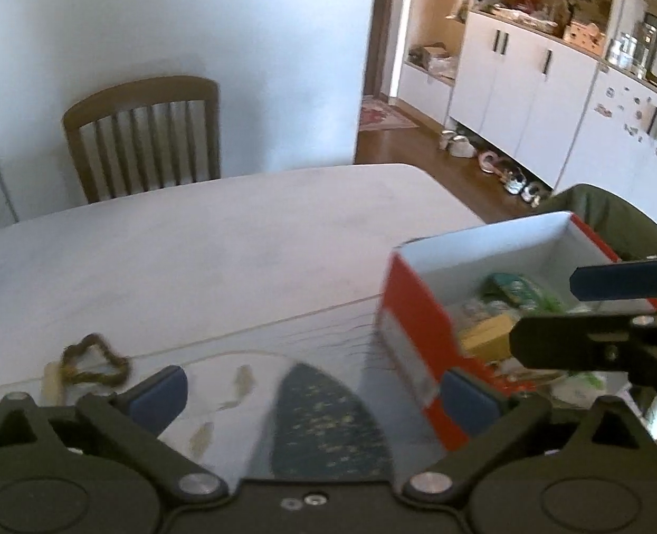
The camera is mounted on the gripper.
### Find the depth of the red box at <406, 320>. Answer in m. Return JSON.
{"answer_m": 0.342}

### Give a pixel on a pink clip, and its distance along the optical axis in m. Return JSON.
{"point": null, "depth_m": null}

